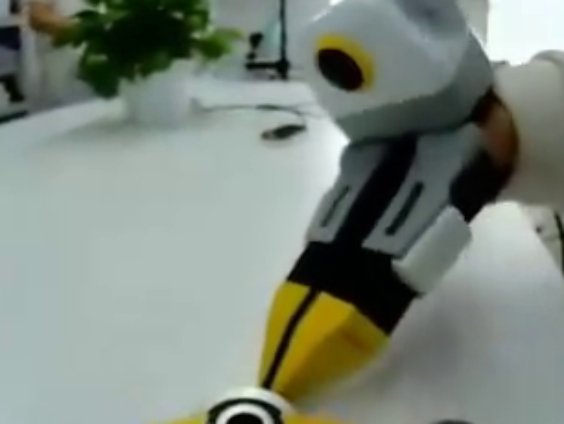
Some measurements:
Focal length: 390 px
Of the spot at (507, 222) and the spot at (253, 106), the one with the larger depth is the spot at (253, 106).
The real-world distance between the spot at (253, 106) and the spot at (176, 172) is approximately 532mm.
Along the camera's viewing axis, the spot at (222, 0) is 4660mm out.
The camera depth at the spot at (553, 316) is 205mm.
Of the spot at (176, 172) and the spot at (437, 120), the one farther from the camera is the spot at (176, 172).
Looking through the camera, the spot at (480, 139) is about 139mm away.
